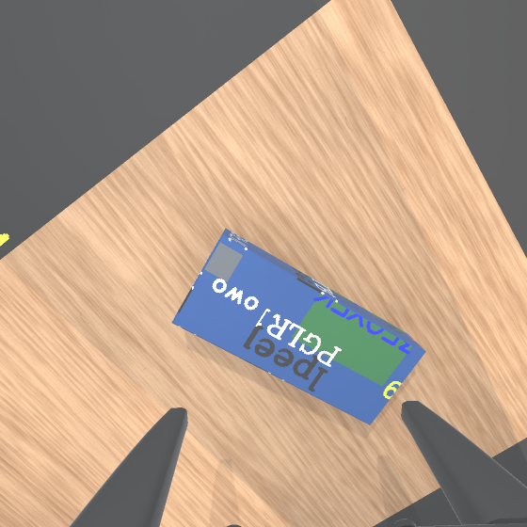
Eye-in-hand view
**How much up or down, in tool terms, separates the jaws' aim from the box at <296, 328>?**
Up 1.2 centimeters

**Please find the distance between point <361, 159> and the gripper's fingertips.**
11.4 centimeters

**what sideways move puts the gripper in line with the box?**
Right 0.5 centimeters

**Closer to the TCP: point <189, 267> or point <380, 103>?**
Point <189, 267>

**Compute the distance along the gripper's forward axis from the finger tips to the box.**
4.1 centimeters

